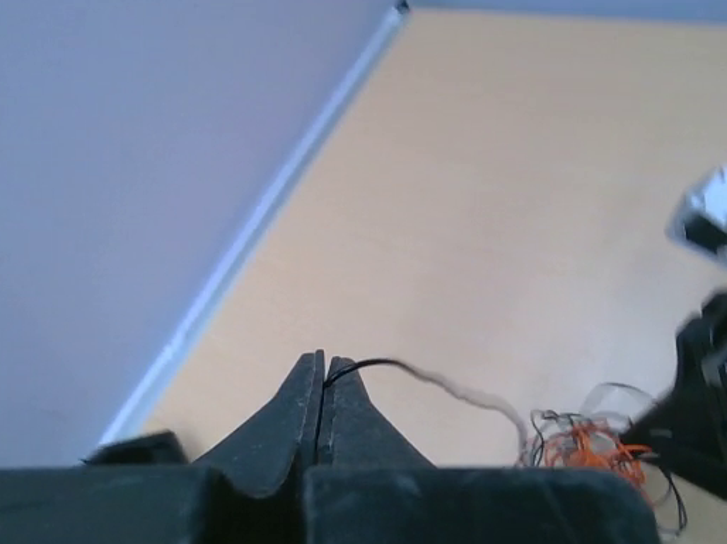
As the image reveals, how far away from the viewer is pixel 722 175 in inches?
9.52

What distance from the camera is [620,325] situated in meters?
0.447

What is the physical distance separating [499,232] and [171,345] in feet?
1.218

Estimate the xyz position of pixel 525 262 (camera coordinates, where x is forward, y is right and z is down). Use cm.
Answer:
(50.3, 14.6, -0.8)

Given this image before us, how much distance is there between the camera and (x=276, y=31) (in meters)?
0.603

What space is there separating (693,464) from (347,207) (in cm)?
41.0

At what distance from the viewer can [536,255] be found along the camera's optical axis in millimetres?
503

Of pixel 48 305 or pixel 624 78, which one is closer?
pixel 48 305

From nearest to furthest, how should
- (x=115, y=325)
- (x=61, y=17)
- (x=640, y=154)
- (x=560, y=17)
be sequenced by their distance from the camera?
(x=61, y=17) → (x=640, y=154) → (x=115, y=325) → (x=560, y=17)

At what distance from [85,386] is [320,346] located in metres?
0.242

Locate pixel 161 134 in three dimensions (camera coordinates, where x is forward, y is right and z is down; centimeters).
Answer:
(52.9, -19.2, -13.0)

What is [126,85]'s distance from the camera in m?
0.486

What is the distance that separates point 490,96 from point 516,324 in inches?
10.67

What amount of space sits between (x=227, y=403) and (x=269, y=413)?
0.470 m

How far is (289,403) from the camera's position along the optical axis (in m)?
0.106

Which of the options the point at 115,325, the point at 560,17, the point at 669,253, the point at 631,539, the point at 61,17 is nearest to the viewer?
the point at 631,539

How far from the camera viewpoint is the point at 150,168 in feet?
1.742

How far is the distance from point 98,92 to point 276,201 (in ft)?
0.769

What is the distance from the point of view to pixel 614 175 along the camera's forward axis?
1.684 ft

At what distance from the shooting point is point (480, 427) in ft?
1.463

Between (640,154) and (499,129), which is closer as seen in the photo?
(640,154)

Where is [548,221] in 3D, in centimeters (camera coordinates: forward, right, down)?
(51.5, 16.9, -4.6)
